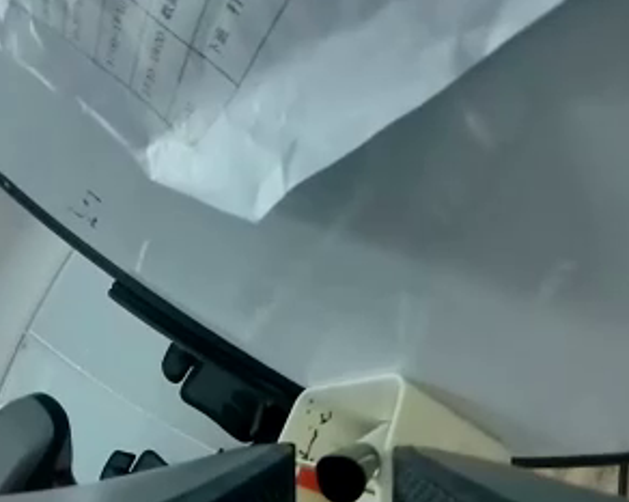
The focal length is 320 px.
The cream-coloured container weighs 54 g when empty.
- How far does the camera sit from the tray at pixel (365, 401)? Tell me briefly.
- Roughly 18.8 cm from the viewpoint.
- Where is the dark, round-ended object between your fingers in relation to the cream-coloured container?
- The dark, round-ended object is at least partly inside the cream-coloured container.
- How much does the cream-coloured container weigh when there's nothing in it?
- The cream-coloured container weighs 54 g when empty.
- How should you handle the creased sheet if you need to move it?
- Pinch it lightly by a raised edge and lift it slowly so that it doesn't tear or crumple further.
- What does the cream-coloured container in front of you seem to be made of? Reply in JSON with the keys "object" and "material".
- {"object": "cream-coloured container", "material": "plastic"}
